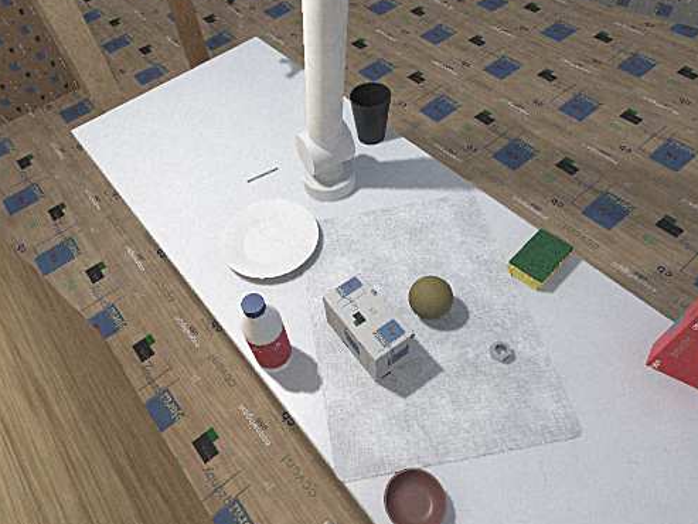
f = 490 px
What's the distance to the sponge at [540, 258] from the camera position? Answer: 789 millimetres.
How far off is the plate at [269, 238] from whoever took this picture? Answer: 877 millimetres.
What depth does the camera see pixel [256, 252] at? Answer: 860 millimetres.
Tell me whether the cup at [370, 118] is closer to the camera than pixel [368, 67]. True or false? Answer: True.
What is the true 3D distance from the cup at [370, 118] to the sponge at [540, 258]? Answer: 403 millimetres.
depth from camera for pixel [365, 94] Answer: 984 millimetres.
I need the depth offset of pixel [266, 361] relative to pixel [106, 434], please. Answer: -175 millimetres.
